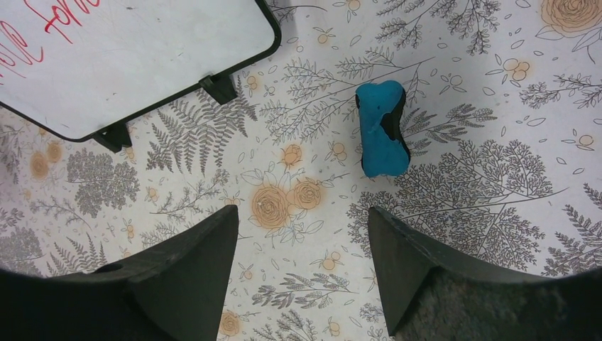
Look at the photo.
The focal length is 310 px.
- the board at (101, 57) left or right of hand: left
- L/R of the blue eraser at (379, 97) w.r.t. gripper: right
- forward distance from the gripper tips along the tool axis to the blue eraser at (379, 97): 11.2 centimeters
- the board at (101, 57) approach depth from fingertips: 16.3 centimeters
